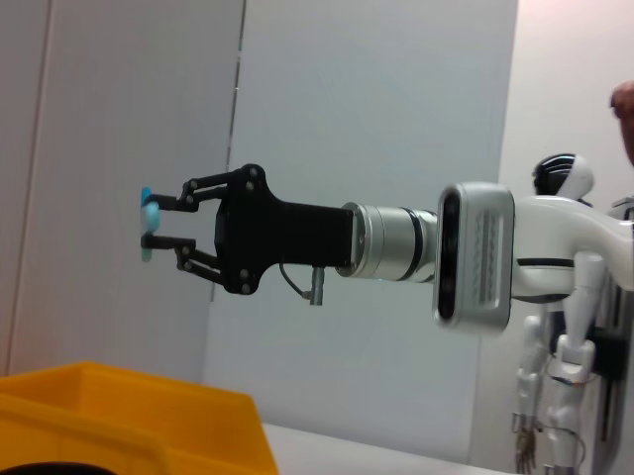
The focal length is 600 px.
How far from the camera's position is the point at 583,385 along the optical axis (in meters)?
1.792

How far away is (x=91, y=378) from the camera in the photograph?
0.586 m

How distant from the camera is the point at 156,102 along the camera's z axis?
729 mm

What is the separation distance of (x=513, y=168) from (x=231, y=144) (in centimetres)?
187.7

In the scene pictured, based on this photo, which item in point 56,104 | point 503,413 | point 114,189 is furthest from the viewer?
point 503,413

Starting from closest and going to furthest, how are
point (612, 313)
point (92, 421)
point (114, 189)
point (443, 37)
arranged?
point (92, 421), point (114, 189), point (443, 37), point (612, 313)

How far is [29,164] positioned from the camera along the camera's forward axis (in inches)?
21.43

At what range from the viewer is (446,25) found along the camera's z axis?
2.796 feet

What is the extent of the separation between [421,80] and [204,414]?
1.820 ft

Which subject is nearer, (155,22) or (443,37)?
(155,22)

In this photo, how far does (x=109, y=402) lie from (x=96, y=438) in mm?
151

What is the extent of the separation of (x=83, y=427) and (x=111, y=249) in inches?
10.90

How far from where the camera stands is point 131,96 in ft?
2.227

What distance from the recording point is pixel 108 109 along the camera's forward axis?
644mm

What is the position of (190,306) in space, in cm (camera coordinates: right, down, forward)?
(-17.3, 9.6, 87.3)

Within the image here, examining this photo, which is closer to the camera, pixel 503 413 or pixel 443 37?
pixel 443 37

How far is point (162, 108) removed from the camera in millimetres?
745

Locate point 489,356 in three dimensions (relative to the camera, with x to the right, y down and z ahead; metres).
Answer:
(0.735, 0.479, 2.491)

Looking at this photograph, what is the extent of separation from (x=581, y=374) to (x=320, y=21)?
1368 millimetres

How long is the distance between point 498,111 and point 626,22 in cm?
207.2

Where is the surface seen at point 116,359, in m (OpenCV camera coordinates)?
(-0.227, 0.140, 0.710)

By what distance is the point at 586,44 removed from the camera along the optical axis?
2.510 meters

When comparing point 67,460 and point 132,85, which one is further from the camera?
point 132,85
